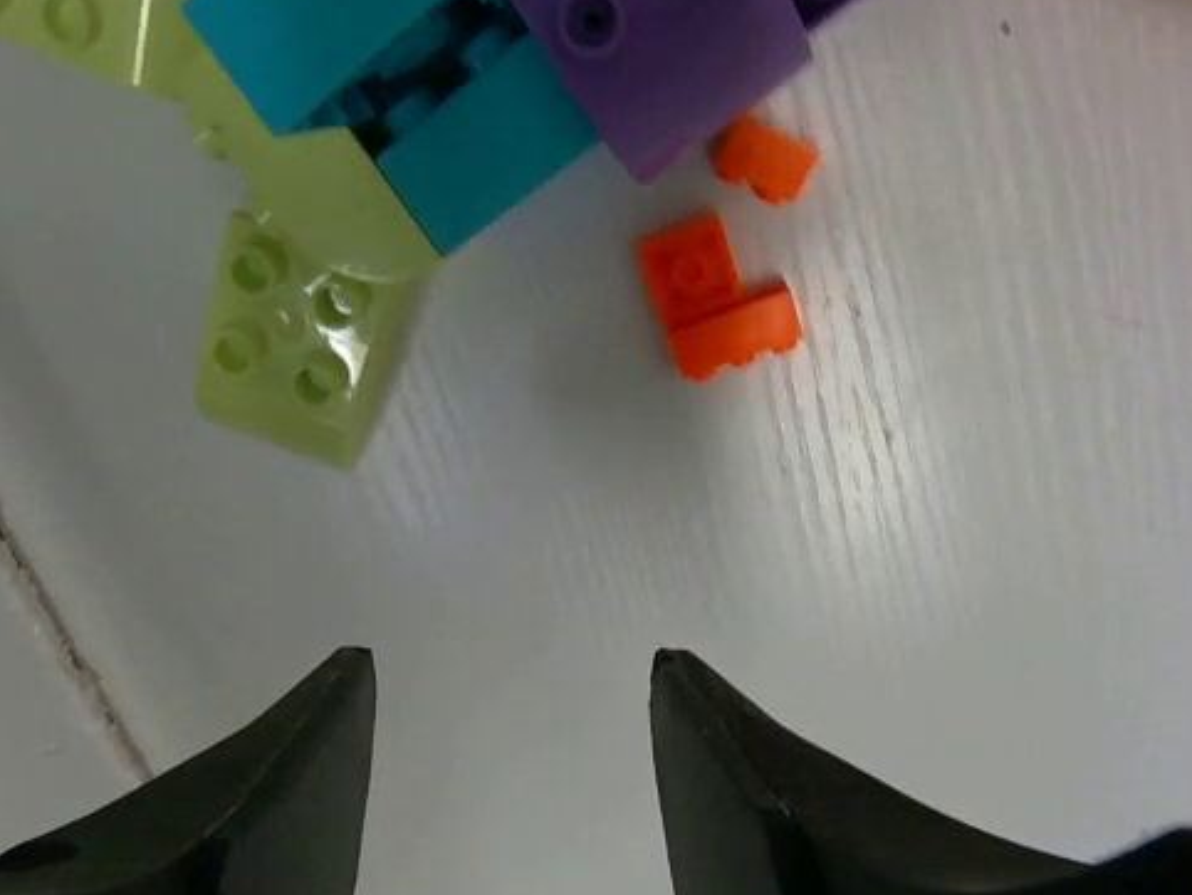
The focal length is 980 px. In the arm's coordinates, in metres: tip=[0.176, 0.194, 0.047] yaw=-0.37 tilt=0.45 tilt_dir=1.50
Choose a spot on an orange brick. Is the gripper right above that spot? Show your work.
Orange brick: pixel (718, 300)
Going straight down, the gripper lands at: (555, 509)
Error right in the picture ≈ 0.031 m
Error up in the picture ≈ 0.046 m
Picture right, in the arm's axes = (cos(yaw), sin(yaw)) = (cos(-0.37), sin(-0.37)) = (0.932, -0.362)
Picture up, in the arm's axes = (-sin(yaw), cos(yaw)) = (0.362, 0.932)
Move = error right × picture right + error up × picture up = 0.031 × (0.932, -0.362) + 0.046 × (0.362, 0.932) = (0.046, 0.032) m
New position = tip + move = (0.176, 0.194) + (0.046, 0.032) = (0.222, 0.226) m
Length of the move = √(0.046² + 0.032²) = 0.056 m
Lined up (within 0.02 m)? 0.056 ≥ 0.02, so no
